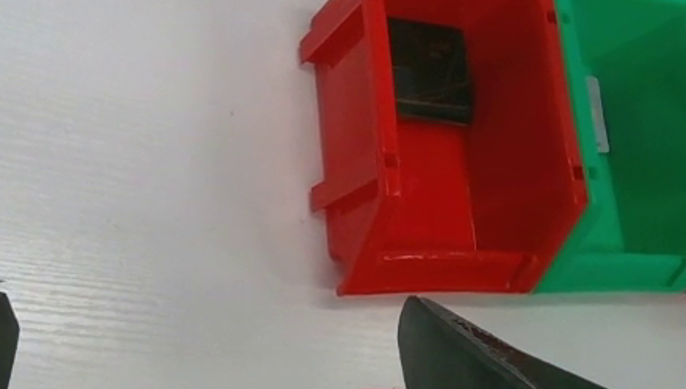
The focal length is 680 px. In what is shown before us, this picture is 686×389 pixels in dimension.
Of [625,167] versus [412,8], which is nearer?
[412,8]

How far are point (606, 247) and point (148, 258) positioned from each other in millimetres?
307

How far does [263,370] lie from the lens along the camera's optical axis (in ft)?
1.129

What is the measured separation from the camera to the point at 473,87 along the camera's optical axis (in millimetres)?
440

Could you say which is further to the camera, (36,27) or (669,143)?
(669,143)

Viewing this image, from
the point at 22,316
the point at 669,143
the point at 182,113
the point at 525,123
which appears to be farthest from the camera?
the point at 669,143

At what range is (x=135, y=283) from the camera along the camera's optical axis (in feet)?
1.062

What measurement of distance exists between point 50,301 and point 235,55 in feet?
0.567

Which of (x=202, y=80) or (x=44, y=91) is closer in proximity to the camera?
(x=44, y=91)

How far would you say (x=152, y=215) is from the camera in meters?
0.338

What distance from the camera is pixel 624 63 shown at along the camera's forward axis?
498mm

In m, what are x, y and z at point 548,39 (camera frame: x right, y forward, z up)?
(0.107, 0.393, 0.082)

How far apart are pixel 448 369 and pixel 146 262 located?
0.792ft

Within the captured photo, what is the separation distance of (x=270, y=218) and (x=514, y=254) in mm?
132

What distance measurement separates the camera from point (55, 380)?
293 mm

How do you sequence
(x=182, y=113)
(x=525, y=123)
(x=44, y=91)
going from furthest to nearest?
(x=525, y=123), (x=182, y=113), (x=44, y=91)

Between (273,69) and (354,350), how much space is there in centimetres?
16.5

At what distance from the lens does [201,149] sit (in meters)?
0.361

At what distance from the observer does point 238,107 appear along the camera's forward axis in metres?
0.379

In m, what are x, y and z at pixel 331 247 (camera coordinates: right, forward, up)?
(-0.008, 0.377, -0.029)

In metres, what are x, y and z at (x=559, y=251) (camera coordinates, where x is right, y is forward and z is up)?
(0.113, 0.386, -0.031)

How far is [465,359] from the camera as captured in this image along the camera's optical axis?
110 mm

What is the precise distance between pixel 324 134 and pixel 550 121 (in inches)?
4.70
